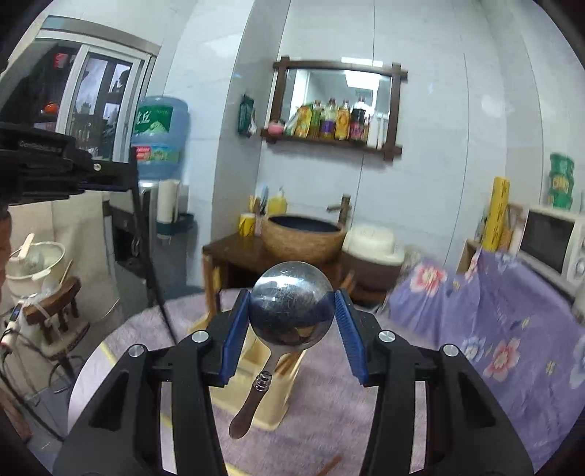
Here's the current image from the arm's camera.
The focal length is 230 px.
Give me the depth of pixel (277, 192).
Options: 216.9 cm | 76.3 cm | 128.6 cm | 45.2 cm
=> 128.6 cm
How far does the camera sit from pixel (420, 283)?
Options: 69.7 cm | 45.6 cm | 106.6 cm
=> 69.7 cm
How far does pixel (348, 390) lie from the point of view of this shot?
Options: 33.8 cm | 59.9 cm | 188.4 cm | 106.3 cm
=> 33.8 cm
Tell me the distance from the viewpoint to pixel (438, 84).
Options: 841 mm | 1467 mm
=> 841 mm
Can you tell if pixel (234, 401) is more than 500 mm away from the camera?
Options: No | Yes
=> No
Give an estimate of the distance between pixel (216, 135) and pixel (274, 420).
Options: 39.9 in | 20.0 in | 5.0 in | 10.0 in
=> 39.9 in
